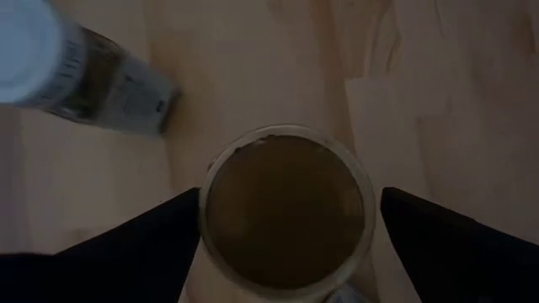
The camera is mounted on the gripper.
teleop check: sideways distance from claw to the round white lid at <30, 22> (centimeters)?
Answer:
Maybe 9.7 cm to the left.
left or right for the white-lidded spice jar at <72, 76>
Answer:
Left!
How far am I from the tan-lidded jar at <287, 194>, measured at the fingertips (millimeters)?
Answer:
It's 21 mm.
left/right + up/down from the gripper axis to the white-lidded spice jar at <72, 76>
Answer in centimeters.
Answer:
Move the gripper 8.7 cm to the left and 4.8 cm up.
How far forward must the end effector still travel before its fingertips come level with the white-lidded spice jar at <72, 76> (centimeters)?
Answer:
1.2 cm ahead.
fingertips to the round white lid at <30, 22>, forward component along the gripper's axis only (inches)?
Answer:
0.4 in in the pointing direction.
